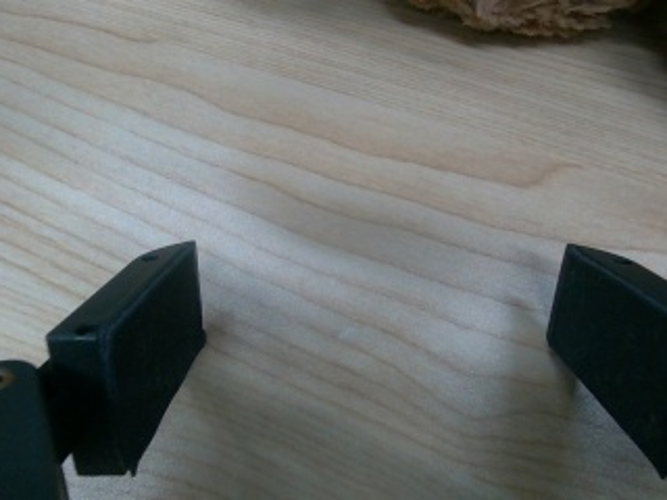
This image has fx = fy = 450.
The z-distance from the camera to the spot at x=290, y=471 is 9 cm.
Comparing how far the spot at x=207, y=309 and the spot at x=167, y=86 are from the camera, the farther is the spot at x=167, y=86.
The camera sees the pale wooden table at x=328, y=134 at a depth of 13 cm.
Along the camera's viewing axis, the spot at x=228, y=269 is 11 cm out.
